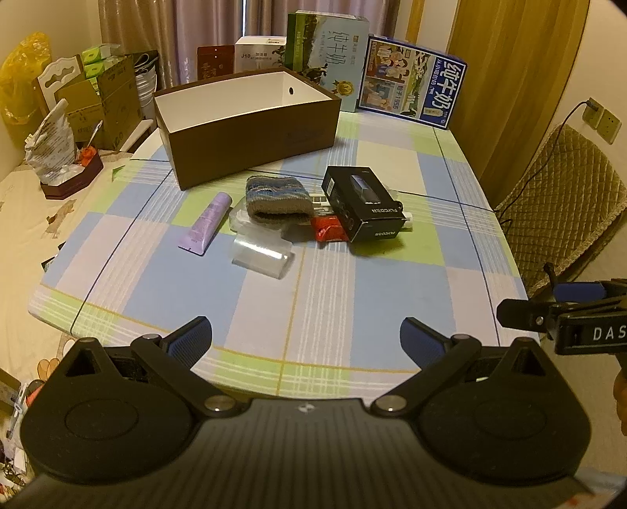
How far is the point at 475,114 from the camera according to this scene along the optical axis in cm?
79.5

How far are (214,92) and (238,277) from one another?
1.592ft

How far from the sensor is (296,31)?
576mm

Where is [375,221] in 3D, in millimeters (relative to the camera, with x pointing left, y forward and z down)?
(-93, 387, -37)

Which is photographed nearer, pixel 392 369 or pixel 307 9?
pixel 392 369

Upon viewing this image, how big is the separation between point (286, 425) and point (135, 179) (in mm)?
591

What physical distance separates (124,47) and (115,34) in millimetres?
139

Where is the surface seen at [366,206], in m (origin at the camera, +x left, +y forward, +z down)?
(-0.083, 0.398, -0.059)

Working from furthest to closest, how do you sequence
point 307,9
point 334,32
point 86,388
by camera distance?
1. point 307,9
2. point 334,32
3. point 86,388

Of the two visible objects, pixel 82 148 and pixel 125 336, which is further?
pixel 82 148

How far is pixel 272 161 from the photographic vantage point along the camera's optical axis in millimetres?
559

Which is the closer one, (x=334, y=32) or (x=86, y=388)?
(x=86, y=388)

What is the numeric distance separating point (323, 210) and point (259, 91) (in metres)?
0.428

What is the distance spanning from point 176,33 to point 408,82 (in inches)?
56.24

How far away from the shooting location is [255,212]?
0.384 m

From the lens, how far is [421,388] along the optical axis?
0.065 metres

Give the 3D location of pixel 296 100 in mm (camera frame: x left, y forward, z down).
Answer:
(24, 672, -376)

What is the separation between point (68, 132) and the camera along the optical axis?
0.846 metres

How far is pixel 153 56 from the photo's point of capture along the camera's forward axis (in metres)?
1.242

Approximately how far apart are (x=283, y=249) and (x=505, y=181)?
106.9 centimetres

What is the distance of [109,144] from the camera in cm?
105.0

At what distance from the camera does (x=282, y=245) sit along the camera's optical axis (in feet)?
1.378

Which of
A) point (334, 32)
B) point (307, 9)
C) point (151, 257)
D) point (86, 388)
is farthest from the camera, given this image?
point (307, 9)
